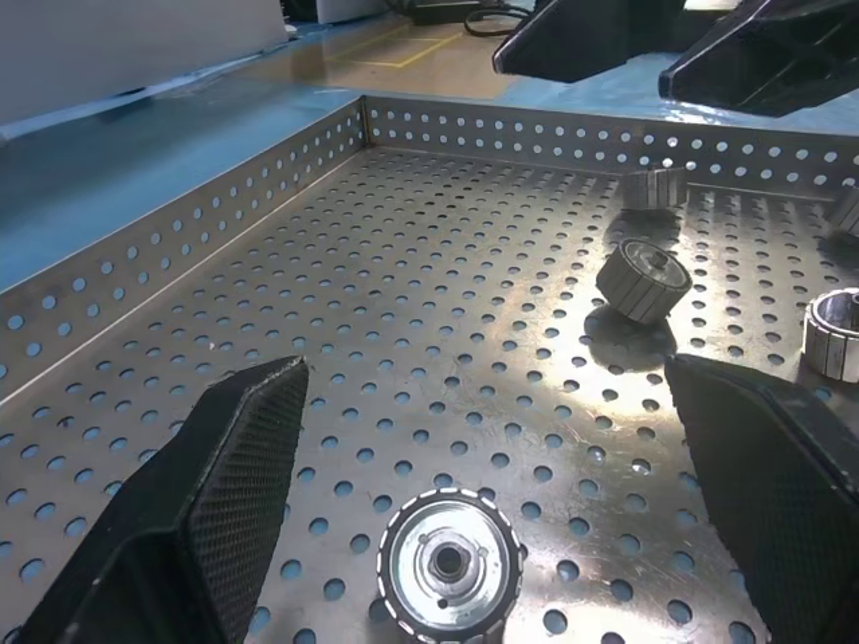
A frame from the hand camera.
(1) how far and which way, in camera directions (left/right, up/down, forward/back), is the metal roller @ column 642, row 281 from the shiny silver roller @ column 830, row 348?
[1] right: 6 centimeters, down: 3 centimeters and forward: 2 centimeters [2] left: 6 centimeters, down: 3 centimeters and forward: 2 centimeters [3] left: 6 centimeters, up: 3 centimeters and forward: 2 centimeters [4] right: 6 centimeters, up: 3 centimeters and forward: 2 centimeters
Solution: [3]
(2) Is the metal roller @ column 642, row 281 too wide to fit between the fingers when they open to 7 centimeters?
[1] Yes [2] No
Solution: [2]
